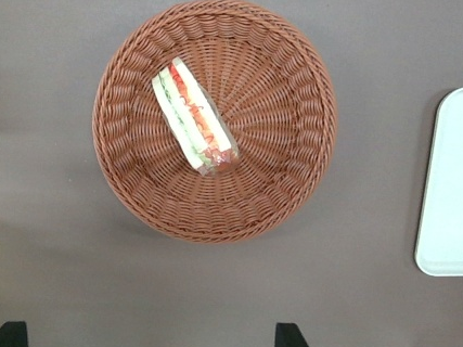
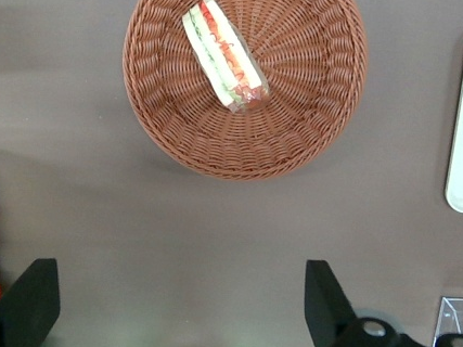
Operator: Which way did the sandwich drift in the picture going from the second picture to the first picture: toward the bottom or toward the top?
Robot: toward the bottom
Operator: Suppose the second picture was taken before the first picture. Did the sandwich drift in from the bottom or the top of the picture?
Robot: the top
